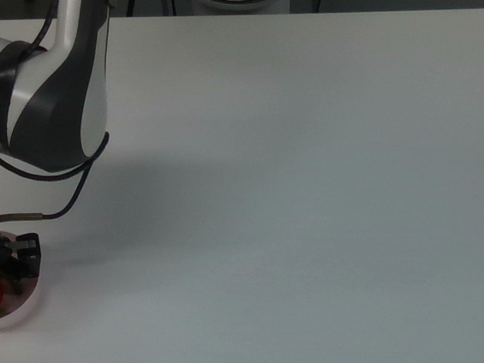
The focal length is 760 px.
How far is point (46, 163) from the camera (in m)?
0.668
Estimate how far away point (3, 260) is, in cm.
81.9
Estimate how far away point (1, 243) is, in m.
0.785
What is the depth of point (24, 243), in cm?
82.2
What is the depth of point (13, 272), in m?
0.854
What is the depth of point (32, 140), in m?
0.650
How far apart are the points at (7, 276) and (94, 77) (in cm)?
28.4
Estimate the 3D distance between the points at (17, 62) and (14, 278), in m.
0.293
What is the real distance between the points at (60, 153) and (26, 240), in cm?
19.8
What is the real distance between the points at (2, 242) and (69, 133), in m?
0.202
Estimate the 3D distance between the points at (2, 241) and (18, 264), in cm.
7.8
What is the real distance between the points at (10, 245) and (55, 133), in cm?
21.6
